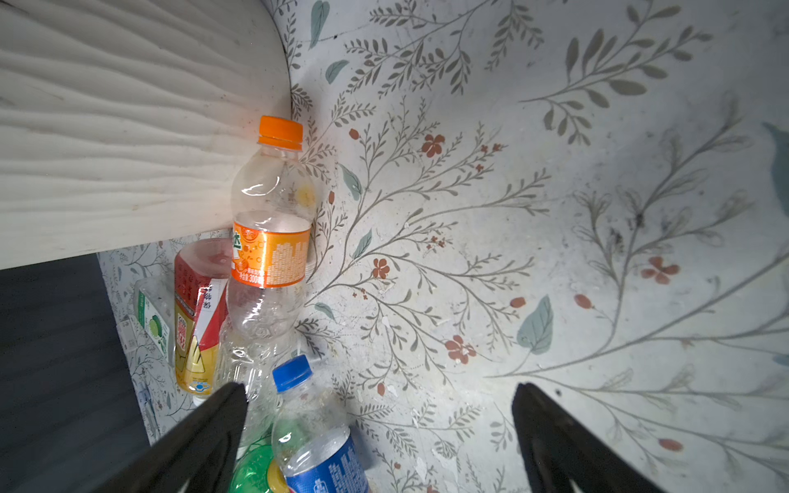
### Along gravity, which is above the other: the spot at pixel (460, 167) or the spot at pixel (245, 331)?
The spot at pixel (245, 331)

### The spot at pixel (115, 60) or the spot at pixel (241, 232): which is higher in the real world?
The spot at pixel (115, 60)

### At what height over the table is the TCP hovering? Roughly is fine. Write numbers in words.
One hundred one millimetres

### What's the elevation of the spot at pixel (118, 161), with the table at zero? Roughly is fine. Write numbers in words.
One hundred sixteen millimetres

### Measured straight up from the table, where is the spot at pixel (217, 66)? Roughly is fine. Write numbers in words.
Sixty-four millimetres

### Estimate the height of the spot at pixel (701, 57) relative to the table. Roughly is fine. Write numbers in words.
Zero millimetres

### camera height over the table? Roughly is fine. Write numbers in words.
One hundred seventy-two millimetres

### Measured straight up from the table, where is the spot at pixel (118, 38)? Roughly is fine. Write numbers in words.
One hundred fourteen millimetres

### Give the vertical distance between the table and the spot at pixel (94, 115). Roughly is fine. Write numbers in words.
One hundred twenty-six millimetres

